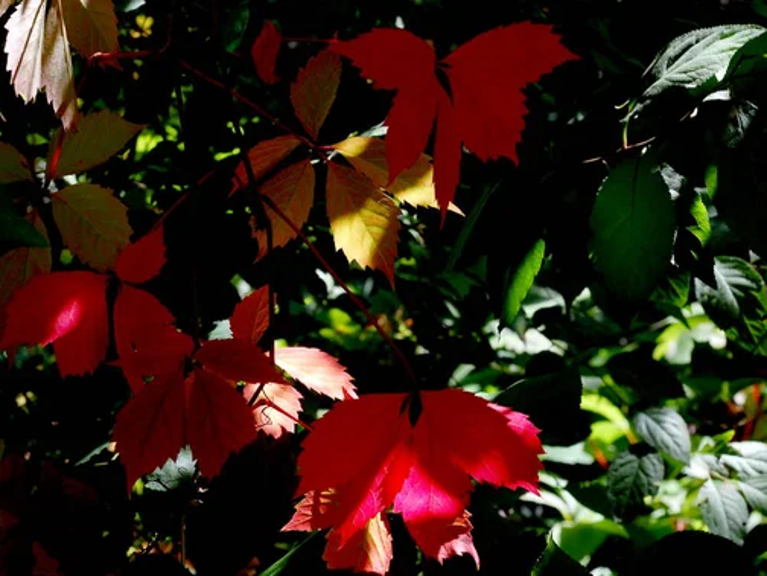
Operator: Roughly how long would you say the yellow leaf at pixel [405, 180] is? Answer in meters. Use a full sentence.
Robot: Lengthwise, the yellow leaf at pixel [405, 180] comes in at around 0.077m.
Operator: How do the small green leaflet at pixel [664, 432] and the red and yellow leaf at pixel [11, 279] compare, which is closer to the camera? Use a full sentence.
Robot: The small green leaflet at pixel [664, 432] and the red and yellow leaf at pixel [11, 279] differ in depth, and the closer of them is the red and yellow leaf.
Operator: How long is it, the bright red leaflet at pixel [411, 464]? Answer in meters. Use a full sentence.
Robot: The length of the bright red leaflet at pixel [411, 464] is about 0.109m.
